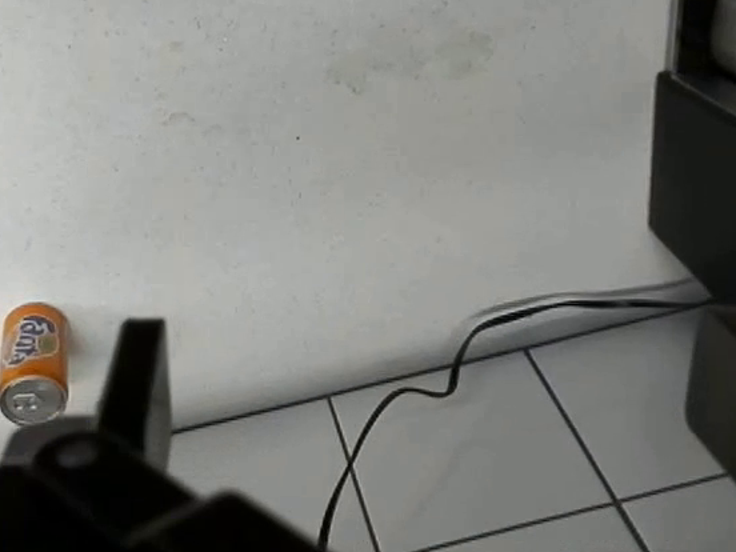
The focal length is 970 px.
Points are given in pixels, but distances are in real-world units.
The straight-line distance between the point at (627, 100) and the point at (335, 434) is 40.1 cm.
The actual distance between the point at (454, 276) and the point at (255, 219) is close to 20.5 cm.
In camera coordinates, the point at (627, 100) has a depth of 86.5 cm.
The distance between the lens and the point at (454, 276) is 93.0 cm.
By my estimate, the point at (326, 252) is 87.9 cm from the camera.
